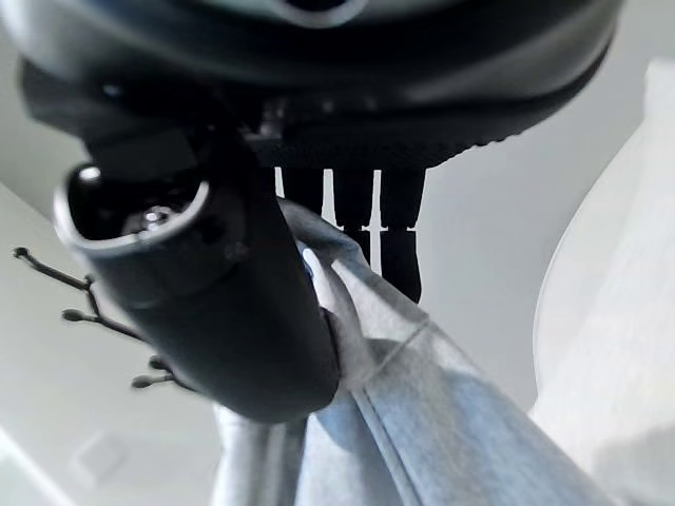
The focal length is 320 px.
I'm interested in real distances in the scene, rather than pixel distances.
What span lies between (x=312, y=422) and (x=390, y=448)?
2.5 cm

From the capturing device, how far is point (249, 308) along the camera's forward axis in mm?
64

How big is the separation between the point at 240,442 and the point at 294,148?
0.284 ft

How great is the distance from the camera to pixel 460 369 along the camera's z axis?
8.8 cm

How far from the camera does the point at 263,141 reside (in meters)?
0.067

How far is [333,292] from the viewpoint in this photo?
0.308 feet

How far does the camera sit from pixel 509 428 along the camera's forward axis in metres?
0.085

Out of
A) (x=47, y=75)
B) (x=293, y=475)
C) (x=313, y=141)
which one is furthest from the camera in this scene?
(x=293, y=475)

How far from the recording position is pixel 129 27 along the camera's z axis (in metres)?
0.043

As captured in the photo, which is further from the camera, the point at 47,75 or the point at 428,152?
the point at 428,152

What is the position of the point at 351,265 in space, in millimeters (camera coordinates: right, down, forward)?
(5, 0, 101)

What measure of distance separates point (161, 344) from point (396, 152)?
7.0cm

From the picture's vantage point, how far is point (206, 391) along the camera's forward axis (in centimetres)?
7.7

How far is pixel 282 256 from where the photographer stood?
0.066 m

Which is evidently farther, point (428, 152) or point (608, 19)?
point (428, 152)

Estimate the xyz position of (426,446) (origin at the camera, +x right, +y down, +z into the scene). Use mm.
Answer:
(23, 48, 83)

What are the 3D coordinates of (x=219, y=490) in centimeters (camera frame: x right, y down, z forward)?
(-3.5, 6.8, 9.5)

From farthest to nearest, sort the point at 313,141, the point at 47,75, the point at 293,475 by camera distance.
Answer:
the point at 293,475, the point at 313,141, the point at 47,75

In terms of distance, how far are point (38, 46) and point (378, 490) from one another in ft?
0.386

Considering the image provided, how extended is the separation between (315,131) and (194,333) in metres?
0.048

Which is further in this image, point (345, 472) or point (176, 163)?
point (345, 472)

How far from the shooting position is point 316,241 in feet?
0.359
